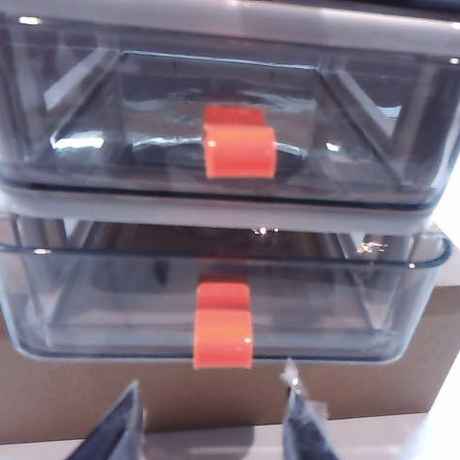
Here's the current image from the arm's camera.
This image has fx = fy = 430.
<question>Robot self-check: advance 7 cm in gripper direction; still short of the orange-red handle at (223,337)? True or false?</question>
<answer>false</answer>
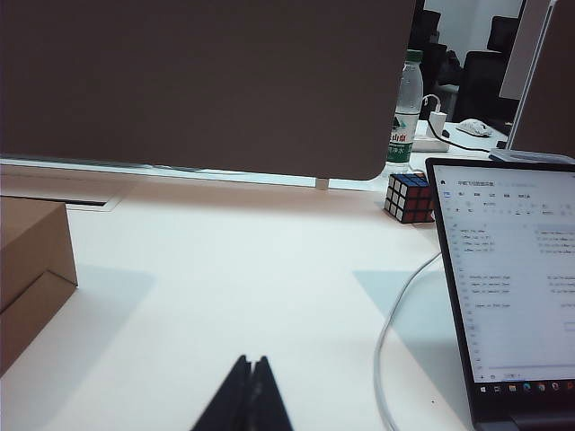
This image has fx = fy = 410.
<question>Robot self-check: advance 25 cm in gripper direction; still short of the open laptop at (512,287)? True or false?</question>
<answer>false</answer>
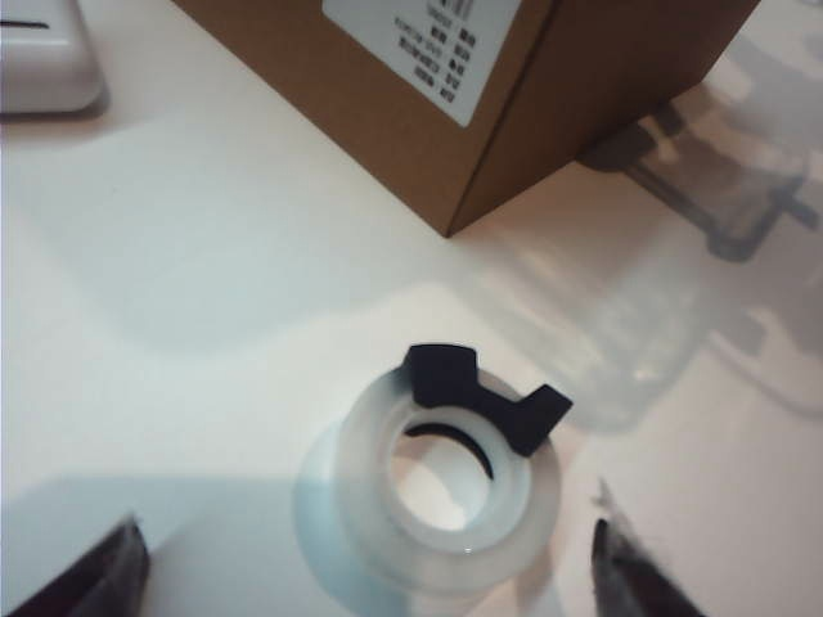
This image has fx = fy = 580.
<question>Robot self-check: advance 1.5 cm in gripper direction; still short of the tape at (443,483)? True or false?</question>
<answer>true</answer>
